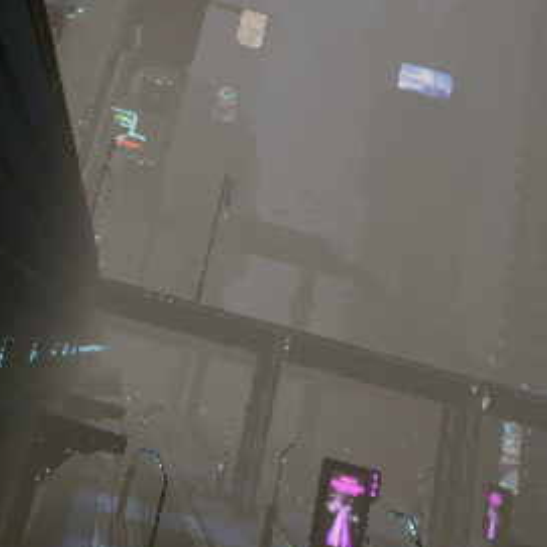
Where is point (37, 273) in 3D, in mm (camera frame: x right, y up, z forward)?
(-5875, 11, 15405)

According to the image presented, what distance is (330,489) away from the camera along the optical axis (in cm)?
2825

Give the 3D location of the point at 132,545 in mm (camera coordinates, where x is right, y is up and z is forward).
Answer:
(-6662, -11890, 30842)

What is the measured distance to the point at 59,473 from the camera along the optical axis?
134 ft

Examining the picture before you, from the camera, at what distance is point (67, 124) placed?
16.2 metres

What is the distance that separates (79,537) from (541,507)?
146 ft

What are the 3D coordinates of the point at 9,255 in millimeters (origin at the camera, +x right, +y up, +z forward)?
(-5273, 355, 12229)

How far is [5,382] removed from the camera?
1629 cm

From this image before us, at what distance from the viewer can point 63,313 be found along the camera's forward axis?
24.2 meters

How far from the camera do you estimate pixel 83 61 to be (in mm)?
72220

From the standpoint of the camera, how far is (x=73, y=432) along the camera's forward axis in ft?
83.7

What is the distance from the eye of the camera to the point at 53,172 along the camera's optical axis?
524 inches

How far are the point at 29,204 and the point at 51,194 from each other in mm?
1843

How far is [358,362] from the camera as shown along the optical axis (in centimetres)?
4666
